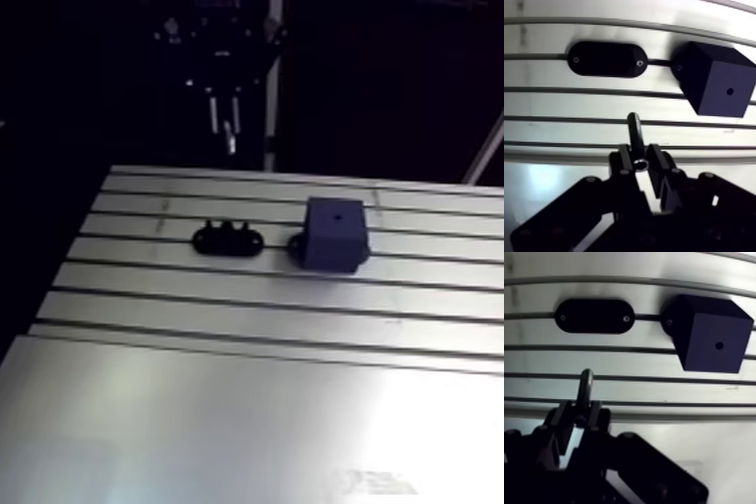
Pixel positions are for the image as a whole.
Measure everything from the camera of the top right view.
how far is it the black oval bolt holder at 606,59 to the dark blue block at 718,76
Measure in m. -> ~0.139 meters
For my depth test, please say which of the dark blue block at 718,76 and the black oval bolt holder at 606,59 is the farther object. -> the black oval bolt holder
the black oval bolt holder at 606,59, width
Measure in m. -> ~0.045 meters
Length of the black oval bolt holder at 606,59 (m)? -> ~0.106 meters
